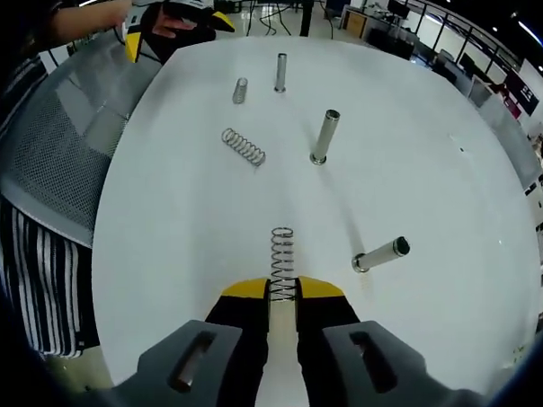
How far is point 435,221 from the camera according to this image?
0.15 metres

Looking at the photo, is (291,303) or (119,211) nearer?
(291,303)

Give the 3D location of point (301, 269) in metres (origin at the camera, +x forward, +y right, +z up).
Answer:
(0.136, 0.022, -0.049)

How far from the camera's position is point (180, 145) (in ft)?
0.62

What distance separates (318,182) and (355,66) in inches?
14.07

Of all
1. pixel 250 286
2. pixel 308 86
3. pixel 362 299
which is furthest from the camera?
pixel 308 86

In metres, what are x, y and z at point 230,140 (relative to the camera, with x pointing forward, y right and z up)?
(0.191, -0.043, 0.066)

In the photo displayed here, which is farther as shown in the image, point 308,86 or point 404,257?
point 308,86

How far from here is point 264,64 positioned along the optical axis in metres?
0.29

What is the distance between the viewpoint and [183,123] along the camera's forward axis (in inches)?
8.11

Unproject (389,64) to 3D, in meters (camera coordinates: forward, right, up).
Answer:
(0.375, 0.355, 0.417)

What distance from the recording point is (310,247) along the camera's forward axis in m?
0.14

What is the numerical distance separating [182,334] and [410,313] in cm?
17.4

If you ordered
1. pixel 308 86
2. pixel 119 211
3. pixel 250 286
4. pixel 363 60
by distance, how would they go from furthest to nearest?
pixel 363 60 → pixel 308 86 → pixel 119 211 → pixel 250 286

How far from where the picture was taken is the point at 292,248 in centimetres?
14.3

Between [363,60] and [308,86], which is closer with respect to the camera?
[308,86]

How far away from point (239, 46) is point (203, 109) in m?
0.29

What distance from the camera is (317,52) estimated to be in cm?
34.0

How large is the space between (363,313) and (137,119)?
360 mm

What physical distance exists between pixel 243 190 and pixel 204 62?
33.3 centimetres

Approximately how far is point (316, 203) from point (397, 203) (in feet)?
0.29

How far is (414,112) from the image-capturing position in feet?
0.82

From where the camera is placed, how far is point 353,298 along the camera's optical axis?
12.5cm
